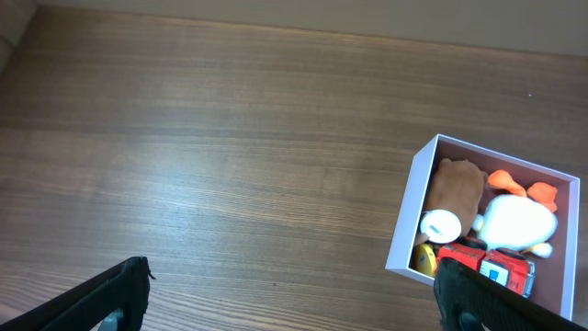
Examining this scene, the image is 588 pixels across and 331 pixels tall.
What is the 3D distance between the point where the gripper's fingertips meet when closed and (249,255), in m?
0.38

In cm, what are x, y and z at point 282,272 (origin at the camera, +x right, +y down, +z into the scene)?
(-1.8, 15.8, 44.3)

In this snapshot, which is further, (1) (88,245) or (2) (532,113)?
(2) (532,113)

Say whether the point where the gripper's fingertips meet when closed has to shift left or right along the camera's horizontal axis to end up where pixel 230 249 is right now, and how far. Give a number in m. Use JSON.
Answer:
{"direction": "left", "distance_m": 0.098}

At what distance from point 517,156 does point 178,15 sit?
68.9 centimetres

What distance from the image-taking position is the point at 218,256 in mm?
453

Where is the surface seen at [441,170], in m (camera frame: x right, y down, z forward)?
(0.206, 0.006, 0.418)

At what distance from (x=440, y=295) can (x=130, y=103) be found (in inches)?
23.27

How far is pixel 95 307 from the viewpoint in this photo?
0.07 metres

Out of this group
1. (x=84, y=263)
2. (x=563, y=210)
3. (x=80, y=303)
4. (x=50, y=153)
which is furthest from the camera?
(x=50, y=153)

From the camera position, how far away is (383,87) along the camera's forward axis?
0.55 m

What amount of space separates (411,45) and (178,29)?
463 millimetres

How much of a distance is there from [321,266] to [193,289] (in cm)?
19.2

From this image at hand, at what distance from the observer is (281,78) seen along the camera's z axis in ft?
1.83

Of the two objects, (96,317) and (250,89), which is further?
(250,89)

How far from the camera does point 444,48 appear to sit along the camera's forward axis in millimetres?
574

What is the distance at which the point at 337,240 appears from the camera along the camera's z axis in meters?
0.46

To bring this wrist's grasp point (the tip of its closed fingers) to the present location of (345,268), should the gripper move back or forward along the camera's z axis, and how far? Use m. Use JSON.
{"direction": "forward", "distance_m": 0.349}

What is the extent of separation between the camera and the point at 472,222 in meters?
0.40

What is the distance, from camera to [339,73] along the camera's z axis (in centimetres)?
55.9

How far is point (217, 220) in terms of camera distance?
1.544 ft

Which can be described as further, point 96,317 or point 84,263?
point 84,263

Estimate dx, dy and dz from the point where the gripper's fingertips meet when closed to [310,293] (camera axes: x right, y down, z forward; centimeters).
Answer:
(2.5, 15.2, 33.8)

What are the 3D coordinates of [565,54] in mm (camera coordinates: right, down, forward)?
(516, -212, 563)

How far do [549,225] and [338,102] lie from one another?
0.35 m

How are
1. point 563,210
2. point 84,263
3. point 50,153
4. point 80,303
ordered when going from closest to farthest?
1. point 80,303
2. point 563,210
3. point 84,263
4. point 50,153

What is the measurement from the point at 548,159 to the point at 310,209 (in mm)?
409
